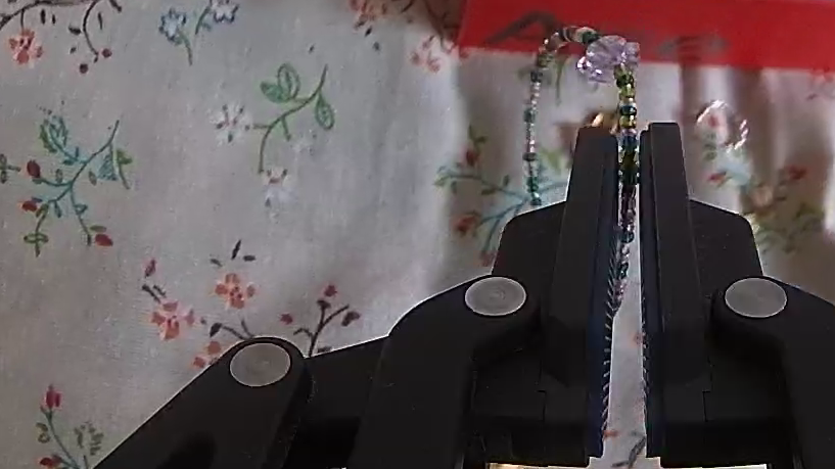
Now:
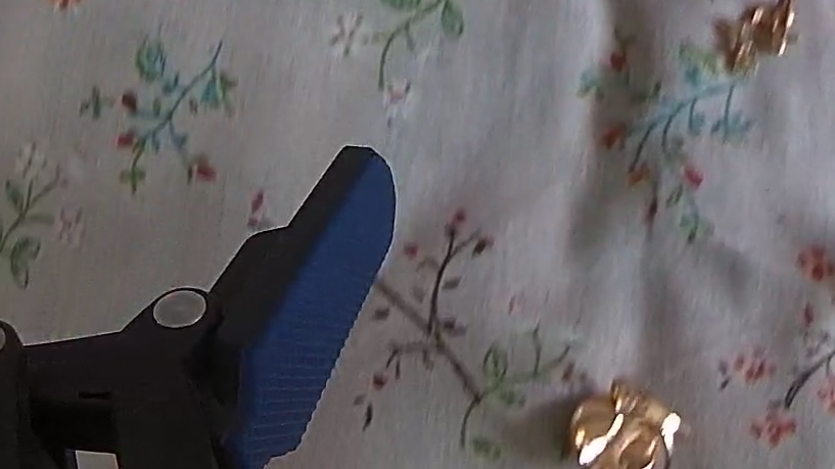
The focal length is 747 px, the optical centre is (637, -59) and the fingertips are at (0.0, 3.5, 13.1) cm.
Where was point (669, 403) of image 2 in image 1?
[522, 460]
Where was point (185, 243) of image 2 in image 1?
[85, 303]
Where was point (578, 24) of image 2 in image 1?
[437, 122]
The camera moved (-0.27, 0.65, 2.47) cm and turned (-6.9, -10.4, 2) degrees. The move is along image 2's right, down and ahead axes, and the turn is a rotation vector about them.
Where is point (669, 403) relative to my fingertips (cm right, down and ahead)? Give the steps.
Match in image 1: (522, 460)
Lens distortion: too large to triangulate
Depth ~ 15.8 cm
Right of the camera ~ 0.8 cm
Down from the camera ~ 11.4 cm
Offset = (right, down, depth) - fingertips = (0.8, 11.4, 15.8) - (0.0, 3.5, 13.1) = (0.8, 7.9, 2.7) cm
Between the fingers? no
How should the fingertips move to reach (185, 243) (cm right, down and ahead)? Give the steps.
Match in image 1: (85, 303)
Lens distortion: too large to triangulate
Depth ~ 14.9 cm
Right of the camera ~ -11.2 cm
Down from the camera ~ 7.5 cm
Offset = (right, down, depth) - fingertips = (-11.2, 7.5, 14.9) - (0.0, 3.5, 13.1) = (-11.2, 4.0, 1.8) cm
Between the fingers? no
